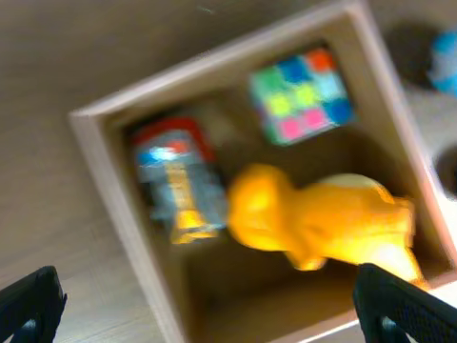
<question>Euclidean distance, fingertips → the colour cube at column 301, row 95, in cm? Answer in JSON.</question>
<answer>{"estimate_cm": 17.4}</answer>
